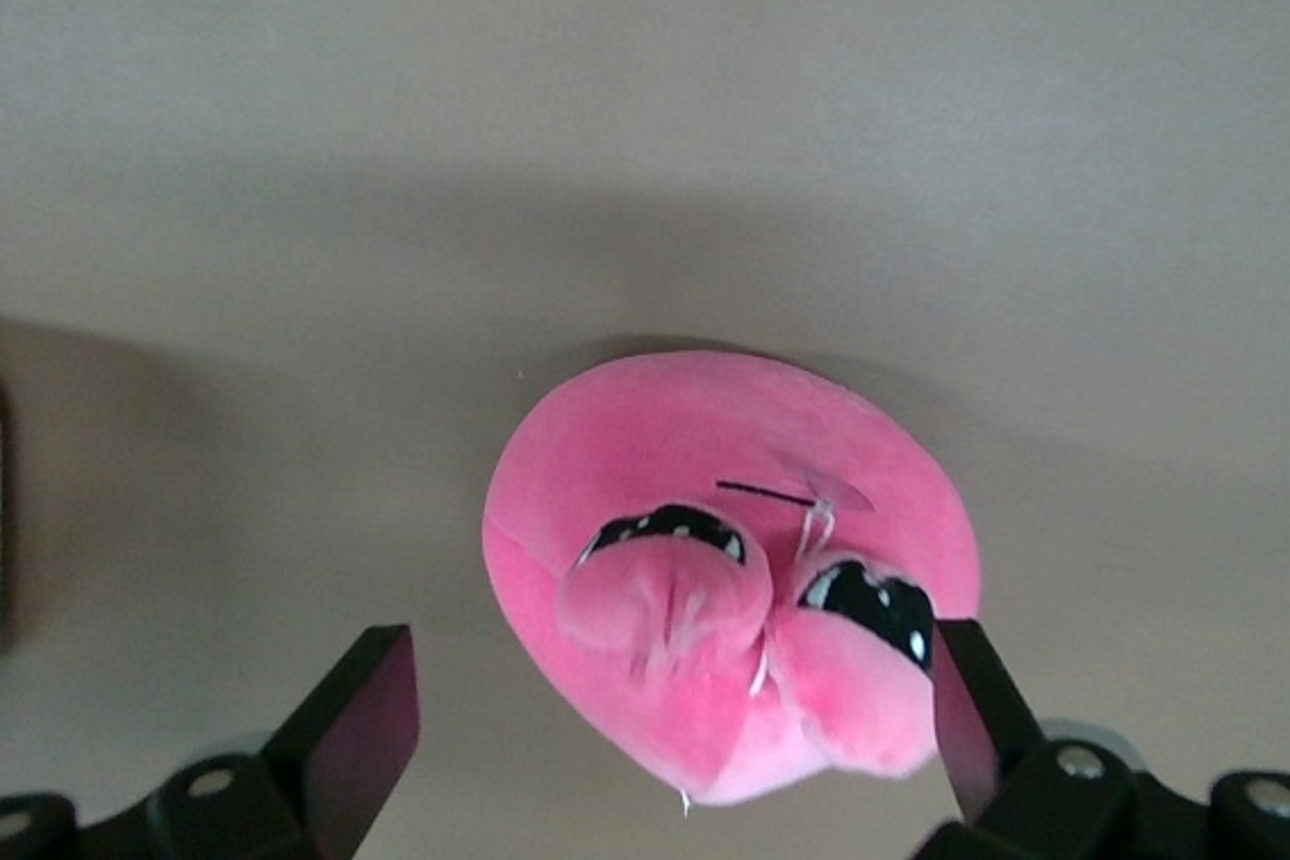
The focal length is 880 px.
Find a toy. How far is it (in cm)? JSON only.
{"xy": [731, 553], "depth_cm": 24.5}
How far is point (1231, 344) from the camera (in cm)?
37.6
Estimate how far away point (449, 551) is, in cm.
42.1
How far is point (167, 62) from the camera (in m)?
0.391
